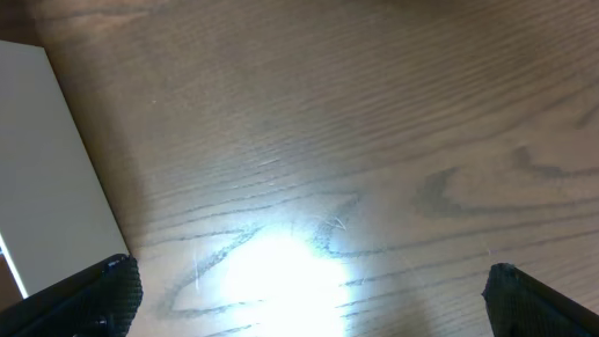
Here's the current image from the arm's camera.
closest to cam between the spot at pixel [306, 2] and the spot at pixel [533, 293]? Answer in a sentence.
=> Between the spot at pixel [306, 2] and the spot at pixel [533, 293], the one that comes first in depth is the spot at pixel [533, 293].
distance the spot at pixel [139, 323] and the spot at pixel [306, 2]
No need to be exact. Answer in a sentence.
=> distance from the spot at pixel [139, 323] to the spot at pixel [306, 2] is roughly 29 cm
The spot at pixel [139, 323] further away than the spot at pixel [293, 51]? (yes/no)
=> Yes
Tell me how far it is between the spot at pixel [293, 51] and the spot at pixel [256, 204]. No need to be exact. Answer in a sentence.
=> The Euclidean distance from the spot at pixel [293, 51] to the spot at pixel [256, 204] measures 12 cm.
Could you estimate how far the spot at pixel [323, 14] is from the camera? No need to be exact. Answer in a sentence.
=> The spot at pixel [323, 14] lies at roughly 27 cm from the camera.
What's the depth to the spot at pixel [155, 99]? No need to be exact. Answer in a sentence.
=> The z-distance from the camera to the spot at pixel [155, 99] is 29 cm.
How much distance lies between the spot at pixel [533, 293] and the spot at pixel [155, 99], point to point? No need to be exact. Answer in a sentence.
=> The straight-line distance between the spot at pixel [533, 293] and the spot at pixel [155, 99] is 27 cm.
